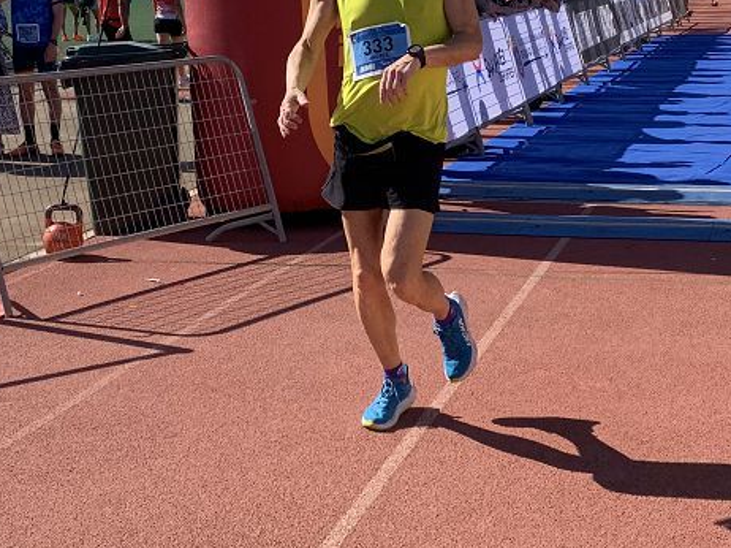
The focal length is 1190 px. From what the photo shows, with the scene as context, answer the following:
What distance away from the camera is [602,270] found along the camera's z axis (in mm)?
6996

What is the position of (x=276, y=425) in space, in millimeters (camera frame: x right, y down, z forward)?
(-353, 586, 4736)

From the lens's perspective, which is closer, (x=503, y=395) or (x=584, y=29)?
(x=503, y=395)

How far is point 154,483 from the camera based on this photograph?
4.22m

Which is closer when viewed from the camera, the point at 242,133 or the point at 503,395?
the point at 503,395

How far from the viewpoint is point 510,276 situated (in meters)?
6.93

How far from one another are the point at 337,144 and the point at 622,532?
1.72 m

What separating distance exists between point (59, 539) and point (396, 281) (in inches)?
57.2

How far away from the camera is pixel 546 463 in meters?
4.33

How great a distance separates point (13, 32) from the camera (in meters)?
11.2

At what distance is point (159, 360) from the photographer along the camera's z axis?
5.58m

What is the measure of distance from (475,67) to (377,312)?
781 centimetres

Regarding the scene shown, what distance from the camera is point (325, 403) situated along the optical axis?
16.3 ft

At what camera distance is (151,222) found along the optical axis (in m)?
8.08

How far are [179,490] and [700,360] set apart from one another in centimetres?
247

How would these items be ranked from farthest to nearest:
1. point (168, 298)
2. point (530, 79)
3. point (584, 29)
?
point (584, 29) → point (530, 79) → point (168, 298)

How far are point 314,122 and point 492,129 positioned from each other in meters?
5.39

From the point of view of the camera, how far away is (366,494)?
13.4 ft

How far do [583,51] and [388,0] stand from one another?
1432cm

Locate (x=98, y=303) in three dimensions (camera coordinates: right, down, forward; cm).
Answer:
(-148, 16, 661)

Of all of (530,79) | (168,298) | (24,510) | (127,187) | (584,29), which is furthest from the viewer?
(584,29)

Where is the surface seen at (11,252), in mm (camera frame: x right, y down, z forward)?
(-2345, -141, 7831)

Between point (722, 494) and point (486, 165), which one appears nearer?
point (722, 494)
